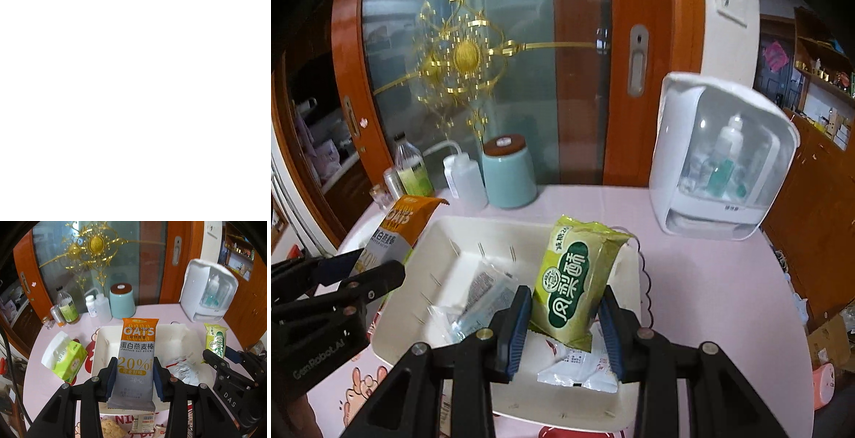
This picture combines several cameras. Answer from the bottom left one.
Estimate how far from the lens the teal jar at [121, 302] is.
roughly 392 mm
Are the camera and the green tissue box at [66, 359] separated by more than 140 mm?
yep
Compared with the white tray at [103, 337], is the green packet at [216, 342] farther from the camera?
nope
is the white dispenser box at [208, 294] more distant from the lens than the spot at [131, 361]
yep
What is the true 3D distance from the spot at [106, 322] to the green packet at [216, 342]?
roughly 414 mm
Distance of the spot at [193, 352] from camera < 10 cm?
nope
